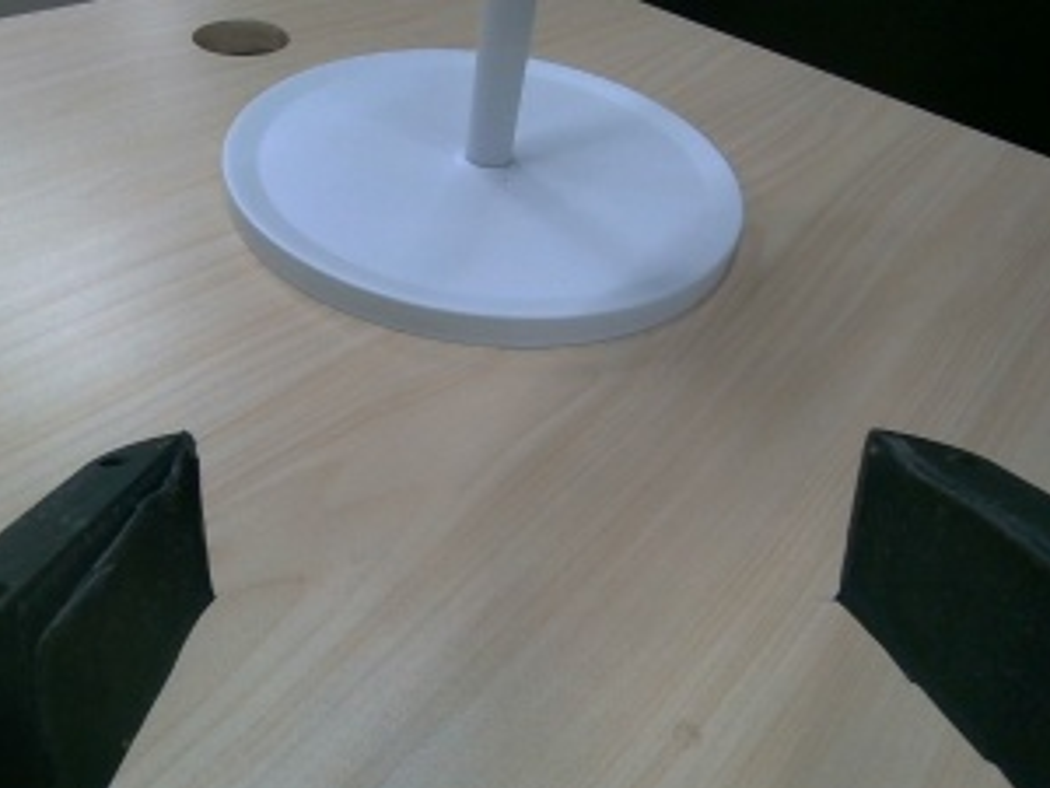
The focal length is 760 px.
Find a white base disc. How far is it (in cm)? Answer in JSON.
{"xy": [481, 201], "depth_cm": 28.3}
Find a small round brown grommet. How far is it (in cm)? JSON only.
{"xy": [239, 40], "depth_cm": 38.6}
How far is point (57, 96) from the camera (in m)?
0.327
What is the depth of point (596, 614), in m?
0.180
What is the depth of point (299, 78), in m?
0.335
